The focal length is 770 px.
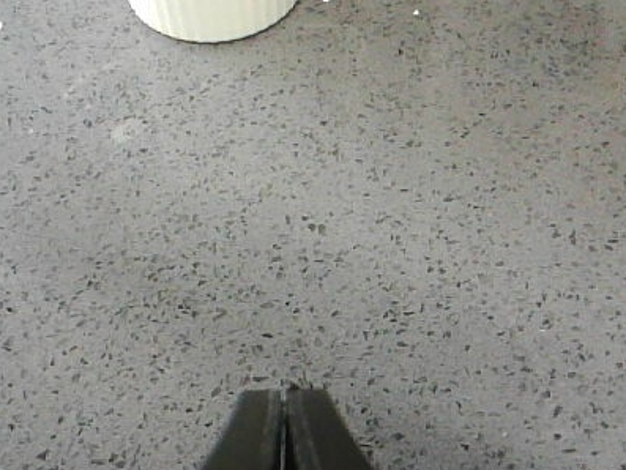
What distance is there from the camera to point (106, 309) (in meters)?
0.243

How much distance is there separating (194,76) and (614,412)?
0.627ft

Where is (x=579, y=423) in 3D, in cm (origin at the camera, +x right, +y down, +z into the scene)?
(7.5, 5.3, 22.1)

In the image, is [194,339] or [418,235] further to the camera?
[418,235]

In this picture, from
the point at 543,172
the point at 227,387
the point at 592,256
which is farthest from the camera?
the point at 543,172

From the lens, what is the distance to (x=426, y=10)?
325mm

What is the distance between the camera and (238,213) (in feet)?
0.871

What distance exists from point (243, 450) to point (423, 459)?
0.440ft

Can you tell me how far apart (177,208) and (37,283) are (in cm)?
5.2

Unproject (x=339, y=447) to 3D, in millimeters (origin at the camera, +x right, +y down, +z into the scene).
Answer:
(3, 25, 93)

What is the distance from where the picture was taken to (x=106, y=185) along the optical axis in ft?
0.897

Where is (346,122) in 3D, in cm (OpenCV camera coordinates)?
(1.2, -4.2, 29.0)

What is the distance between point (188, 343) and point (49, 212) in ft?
0.242

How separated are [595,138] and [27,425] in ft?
0.698

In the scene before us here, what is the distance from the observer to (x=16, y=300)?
246 mm

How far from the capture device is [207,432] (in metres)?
0.219

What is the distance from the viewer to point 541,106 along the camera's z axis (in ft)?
0.960

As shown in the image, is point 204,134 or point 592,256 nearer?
point 592,256

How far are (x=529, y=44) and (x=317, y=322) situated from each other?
0.150 meters

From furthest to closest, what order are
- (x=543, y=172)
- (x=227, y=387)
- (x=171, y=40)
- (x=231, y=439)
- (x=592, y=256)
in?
1. (x=171, y=40)
2. (x=543, y=172)
3. (x=592, y=256)
4. (x=227, y=387)
5. (x=231, y=439)

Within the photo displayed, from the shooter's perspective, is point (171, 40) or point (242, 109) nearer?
point (242, 109)

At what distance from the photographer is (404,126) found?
0.944ft

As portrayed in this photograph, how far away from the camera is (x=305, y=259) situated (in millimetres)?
254
